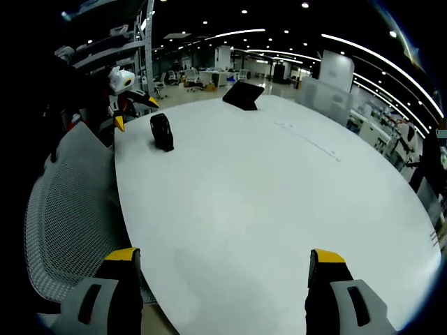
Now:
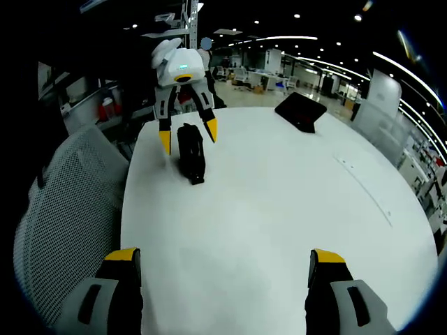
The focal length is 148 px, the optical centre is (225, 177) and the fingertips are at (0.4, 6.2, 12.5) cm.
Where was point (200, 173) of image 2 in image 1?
[170, 144]
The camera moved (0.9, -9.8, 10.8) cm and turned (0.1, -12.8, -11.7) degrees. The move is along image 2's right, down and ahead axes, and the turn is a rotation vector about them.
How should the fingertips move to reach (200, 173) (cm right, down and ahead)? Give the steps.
In image 1: (170, 144)
Lens distortion: too large to triangulate
Depth ~ 27.4 cm
Right of the camera = (x - centre x) * depth / focal length = (200 - 225) * 27.4 / 148 = -4.6 cm
Down from the camera = (y - centre y) * depth / focal length = (173 - 177) * 27.4 / 148 = -0.7 cm
Offset = (right, down, depth) - fingertips = (-4.6, -0.7, 27.4) - (0.4, 6.2, 12.5) = (-5.0, -6.9, 14.9) cm
Between the fingers? no
